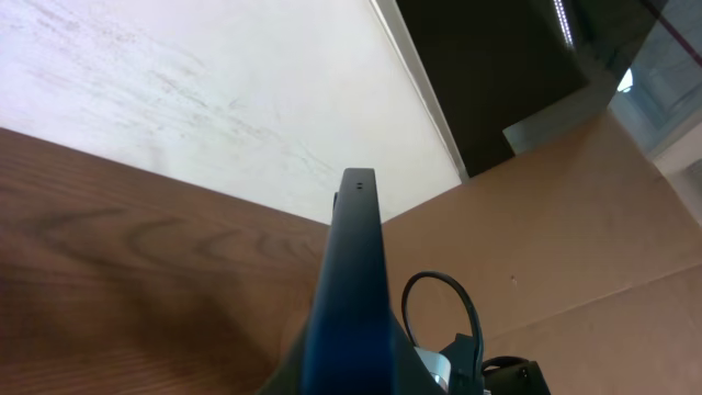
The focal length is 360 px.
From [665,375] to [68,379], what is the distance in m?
1.02

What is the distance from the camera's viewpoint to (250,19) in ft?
1.08

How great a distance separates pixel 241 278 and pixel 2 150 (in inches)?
12.40

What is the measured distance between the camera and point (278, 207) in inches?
29.17

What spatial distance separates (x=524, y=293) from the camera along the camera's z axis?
0.89m

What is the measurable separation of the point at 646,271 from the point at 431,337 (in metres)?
0.53

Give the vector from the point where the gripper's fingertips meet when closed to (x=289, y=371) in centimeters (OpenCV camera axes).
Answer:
(-1.0, -0.4, -3.4)

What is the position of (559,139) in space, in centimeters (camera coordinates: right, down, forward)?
(54.3, -15.3, 93.2)

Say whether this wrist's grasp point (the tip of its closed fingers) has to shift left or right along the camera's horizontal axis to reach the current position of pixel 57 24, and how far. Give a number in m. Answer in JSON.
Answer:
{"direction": "left", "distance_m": 0.229}

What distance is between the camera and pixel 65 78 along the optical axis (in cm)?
31.4

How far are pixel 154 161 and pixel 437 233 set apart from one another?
77.0 cm

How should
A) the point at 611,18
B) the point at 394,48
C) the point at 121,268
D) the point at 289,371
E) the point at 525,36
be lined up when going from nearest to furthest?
the point at 289,371 → the point at 121,268 → the point at 394,48 → the point at 525,36 → the point at 611,18

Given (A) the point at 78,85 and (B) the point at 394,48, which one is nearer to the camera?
(A) the point at 78,85

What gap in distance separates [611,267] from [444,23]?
70.9 centimetres

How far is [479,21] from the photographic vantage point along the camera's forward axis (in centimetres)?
50.8

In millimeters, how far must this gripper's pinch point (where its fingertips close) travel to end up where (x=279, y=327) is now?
523

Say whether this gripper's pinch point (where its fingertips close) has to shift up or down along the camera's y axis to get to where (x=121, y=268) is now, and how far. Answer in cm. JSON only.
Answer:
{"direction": "down", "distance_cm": 4.2}

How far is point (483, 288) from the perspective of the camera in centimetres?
94.0

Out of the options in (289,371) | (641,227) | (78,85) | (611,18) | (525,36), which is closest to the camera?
(289,371)

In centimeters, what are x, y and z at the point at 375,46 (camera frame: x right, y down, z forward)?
(2.6, -17.8, 41.8)

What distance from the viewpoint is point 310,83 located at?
1.437ft

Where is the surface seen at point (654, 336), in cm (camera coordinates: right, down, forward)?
(65.2, 30.0, 76.5)

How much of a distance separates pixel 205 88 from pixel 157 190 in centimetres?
17.4

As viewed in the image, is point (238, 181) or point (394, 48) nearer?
point (394, 48)

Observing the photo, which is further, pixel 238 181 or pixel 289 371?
pixel 238 181

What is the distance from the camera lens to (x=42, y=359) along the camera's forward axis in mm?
283

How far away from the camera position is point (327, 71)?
428mm
